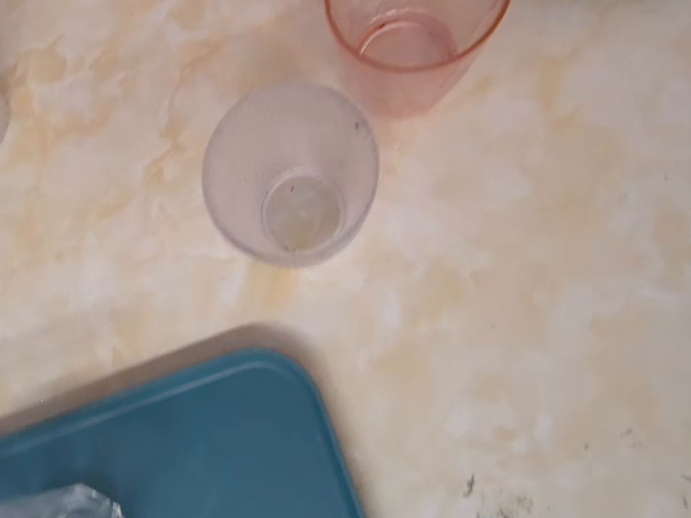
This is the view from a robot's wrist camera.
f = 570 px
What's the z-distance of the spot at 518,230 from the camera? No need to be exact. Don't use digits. thirty-two centimetres
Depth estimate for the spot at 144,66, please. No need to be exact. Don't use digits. thirty-four centimetres
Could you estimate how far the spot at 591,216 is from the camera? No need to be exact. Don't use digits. thirty-two centimetres
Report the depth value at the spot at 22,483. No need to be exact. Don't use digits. thirty centimetres
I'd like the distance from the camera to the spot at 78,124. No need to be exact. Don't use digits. thirty-three centimetres
